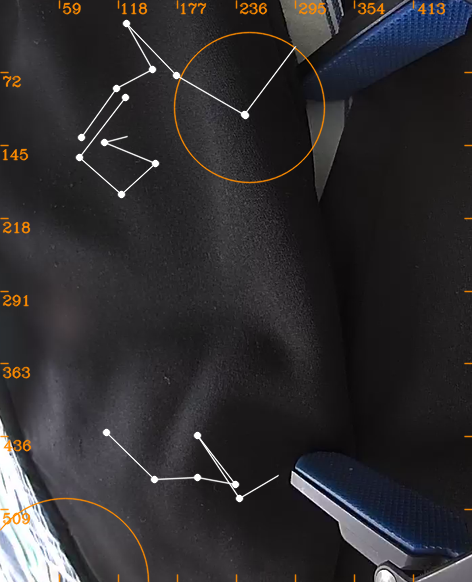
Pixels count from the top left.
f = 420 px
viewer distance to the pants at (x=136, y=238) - 0.133 m
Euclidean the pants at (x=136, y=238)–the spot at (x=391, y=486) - 0.107 m
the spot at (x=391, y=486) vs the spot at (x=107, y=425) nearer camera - The spot at (x=391, y=486)
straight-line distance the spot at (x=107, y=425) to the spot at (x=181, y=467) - 0.040 m
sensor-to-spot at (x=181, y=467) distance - 0.136 m
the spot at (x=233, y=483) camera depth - 0.132 m
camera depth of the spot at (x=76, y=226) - 0.143 m
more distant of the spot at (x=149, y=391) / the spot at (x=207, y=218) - The spot at (x=149, y=391)
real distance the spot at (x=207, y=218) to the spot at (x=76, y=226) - 0.055 m
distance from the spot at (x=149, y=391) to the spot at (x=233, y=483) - 0.044 m
